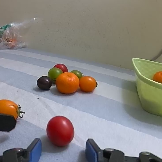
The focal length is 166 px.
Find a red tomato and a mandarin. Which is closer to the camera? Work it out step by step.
Red tomato: pixel (60, 131), depth ≈ 16.0 cm
Mandarin: pixel (67, 82), depth ≈ 26.5 cm
Comparison: 16.0 < 26.5
Closer: red tomato
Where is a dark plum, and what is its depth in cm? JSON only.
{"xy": [44, 82], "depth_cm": 28.0}
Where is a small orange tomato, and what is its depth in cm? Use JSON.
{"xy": [87, 83], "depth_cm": 27.9}
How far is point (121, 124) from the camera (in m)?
0.210
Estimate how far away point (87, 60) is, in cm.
51.0
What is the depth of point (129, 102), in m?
0.266
